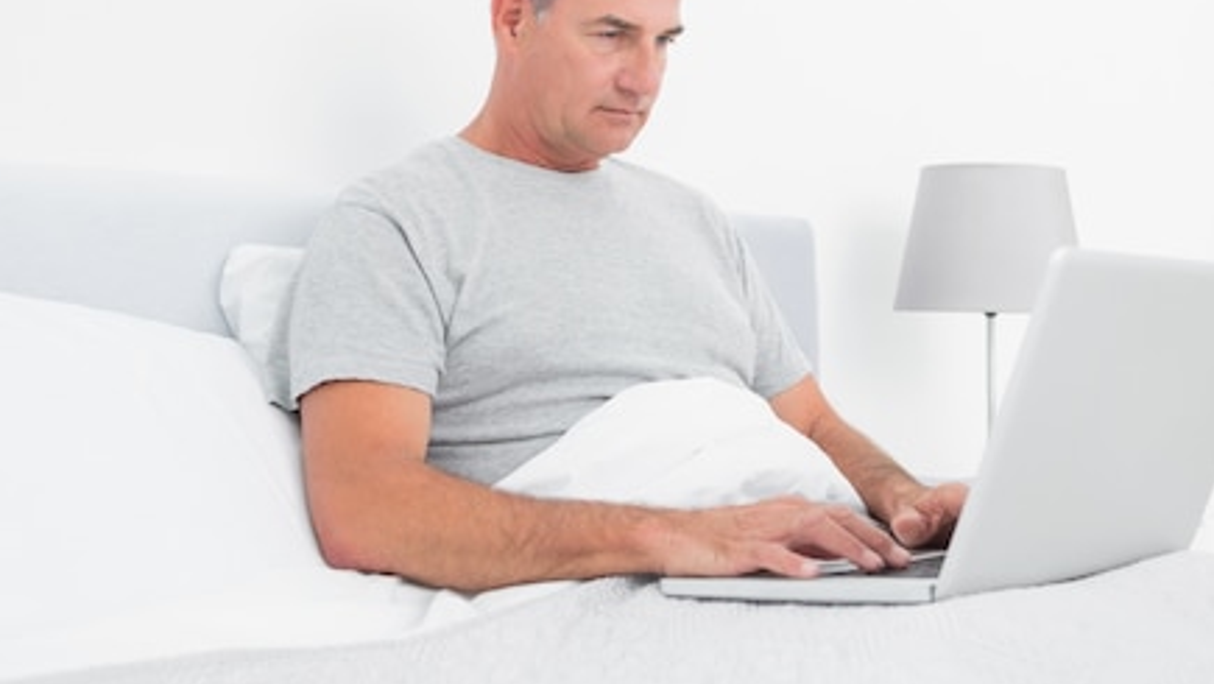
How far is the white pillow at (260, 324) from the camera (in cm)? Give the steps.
Opposite edges: (292, 246), (273, 403)
Actual size: about 16.4 cm
Size in the image = sqrt((292 - 273)^2 + (403 - 246)^2) = 158 px
Focal length: about 1710 px
Depth = focal length * actual size / size in the image = 1710 * 16.4 / 158 = 177.5 cm
